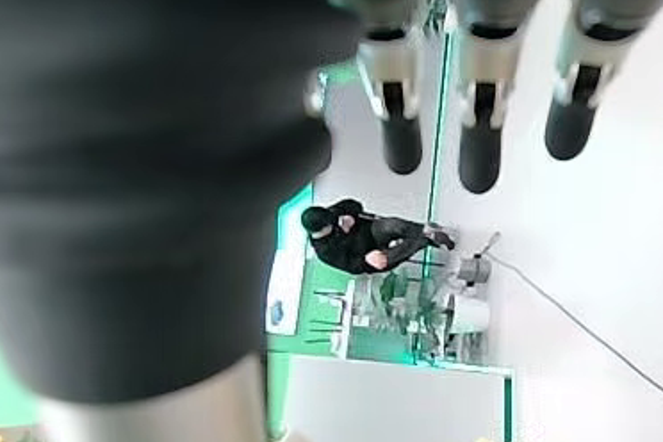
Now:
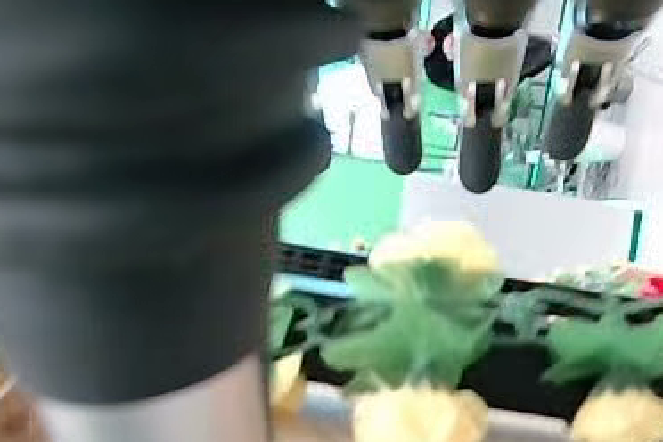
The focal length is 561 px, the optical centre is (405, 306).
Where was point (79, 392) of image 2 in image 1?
on the gripper
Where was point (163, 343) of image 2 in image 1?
on the gripper
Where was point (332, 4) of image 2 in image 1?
on the gripper
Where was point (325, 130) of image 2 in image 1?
on the gripper
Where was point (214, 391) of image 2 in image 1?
on the gripper
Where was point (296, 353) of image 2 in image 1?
out of view
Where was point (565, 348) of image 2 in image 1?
out of view
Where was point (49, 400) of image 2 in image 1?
on the gripper
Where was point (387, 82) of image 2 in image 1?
on the gripper
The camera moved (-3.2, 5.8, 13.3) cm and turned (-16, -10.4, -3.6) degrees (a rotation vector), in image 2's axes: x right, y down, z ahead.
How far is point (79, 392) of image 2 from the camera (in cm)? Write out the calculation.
In image 1: it moves with the camera, so can't triangulate
Depth ≈ 6.5 cm
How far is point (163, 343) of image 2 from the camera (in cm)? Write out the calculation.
In image 1: it moves with the camera, so can't triangulate
Depth ≈ 6.3 cm
